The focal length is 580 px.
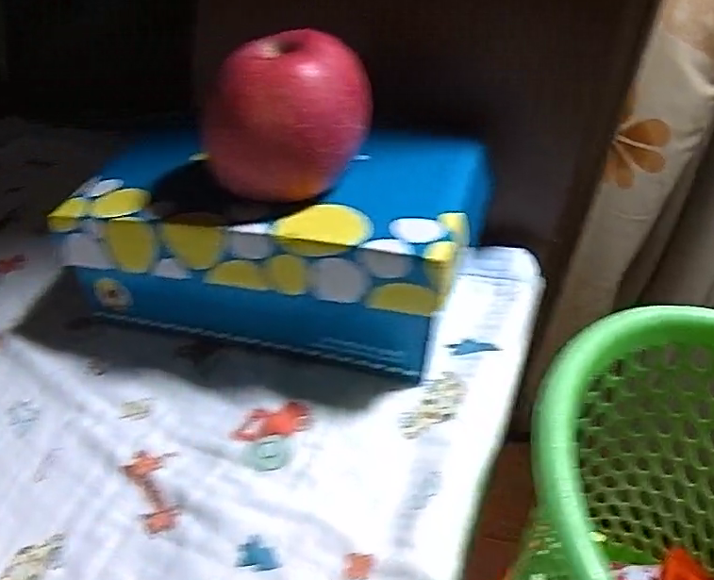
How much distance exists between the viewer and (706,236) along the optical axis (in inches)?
25.42

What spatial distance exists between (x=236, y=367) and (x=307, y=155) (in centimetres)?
12.3

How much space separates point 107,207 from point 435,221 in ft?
0.572

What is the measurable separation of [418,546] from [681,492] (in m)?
0.264

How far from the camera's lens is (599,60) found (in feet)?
1.033

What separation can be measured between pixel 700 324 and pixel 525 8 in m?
0.216

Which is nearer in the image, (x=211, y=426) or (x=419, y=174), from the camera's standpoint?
(x=211, y=426)

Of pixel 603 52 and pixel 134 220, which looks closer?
pixel 134 220

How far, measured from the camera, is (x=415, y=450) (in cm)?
26.9

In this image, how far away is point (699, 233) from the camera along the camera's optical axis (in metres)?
0.678

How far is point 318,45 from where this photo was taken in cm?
26.7

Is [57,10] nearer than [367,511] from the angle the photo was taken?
No

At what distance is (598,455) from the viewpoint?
1.130 ft

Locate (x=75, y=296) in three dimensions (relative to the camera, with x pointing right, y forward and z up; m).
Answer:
(-0.193, 0.370, 0.006)

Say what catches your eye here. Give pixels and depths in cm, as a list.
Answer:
- tabletop (286, 543): 22.8 cm
- cloth-covered table (78, 458): 26.6 cm

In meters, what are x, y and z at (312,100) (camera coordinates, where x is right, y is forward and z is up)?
(-0.021, 0.254, 0.087)

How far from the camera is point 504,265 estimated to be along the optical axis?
15.03 inches

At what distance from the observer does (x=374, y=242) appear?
10.23 inches
